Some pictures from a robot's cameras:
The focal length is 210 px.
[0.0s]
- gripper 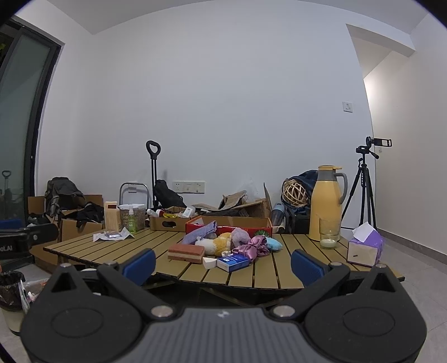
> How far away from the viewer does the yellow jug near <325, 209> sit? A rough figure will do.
76 cm.
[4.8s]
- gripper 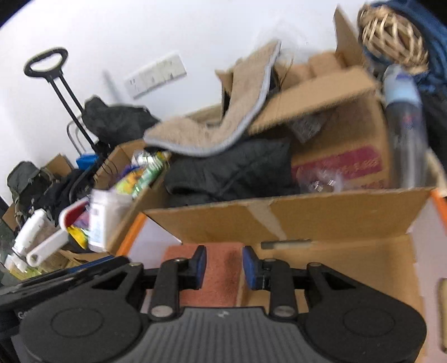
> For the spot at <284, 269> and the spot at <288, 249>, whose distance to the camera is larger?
The spot at <288, 249>.
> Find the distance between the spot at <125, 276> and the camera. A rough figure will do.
8 cm.
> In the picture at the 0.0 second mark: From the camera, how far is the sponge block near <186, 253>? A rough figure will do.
58 cm.
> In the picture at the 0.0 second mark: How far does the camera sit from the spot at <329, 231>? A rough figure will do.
68 cm.
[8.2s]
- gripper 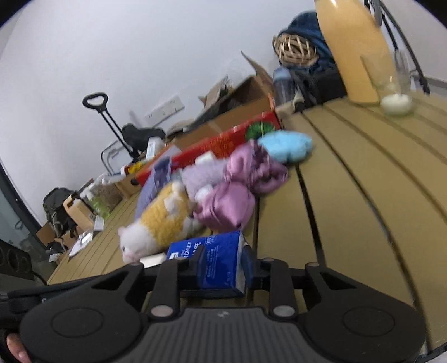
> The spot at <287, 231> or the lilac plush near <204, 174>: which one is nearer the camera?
The spot at <287, 231>.
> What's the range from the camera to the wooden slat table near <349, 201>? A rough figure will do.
17 cm.
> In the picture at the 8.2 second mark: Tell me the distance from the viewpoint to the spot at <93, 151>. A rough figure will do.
131 cm.
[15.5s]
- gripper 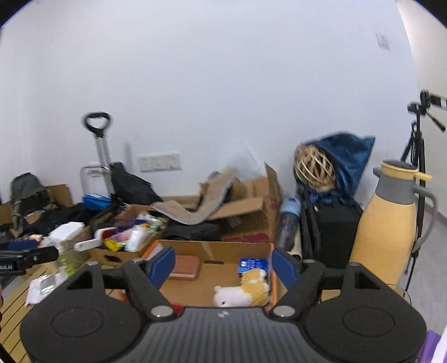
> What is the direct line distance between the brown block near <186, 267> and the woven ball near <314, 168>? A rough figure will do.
63 cm.
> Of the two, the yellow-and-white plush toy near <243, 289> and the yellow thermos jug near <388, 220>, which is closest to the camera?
The yellow thermos jug.
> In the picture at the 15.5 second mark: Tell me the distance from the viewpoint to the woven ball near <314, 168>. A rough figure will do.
80 cm.
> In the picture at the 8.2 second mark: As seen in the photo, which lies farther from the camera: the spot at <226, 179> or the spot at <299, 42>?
The spot at <299, 42>.
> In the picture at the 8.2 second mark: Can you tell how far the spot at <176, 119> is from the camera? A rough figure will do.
112 cm.
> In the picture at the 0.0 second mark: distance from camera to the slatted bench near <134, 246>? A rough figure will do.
72 cm.
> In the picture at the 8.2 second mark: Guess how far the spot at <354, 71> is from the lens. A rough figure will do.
29 cm.
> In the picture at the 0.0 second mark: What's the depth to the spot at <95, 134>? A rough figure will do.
166 cm.
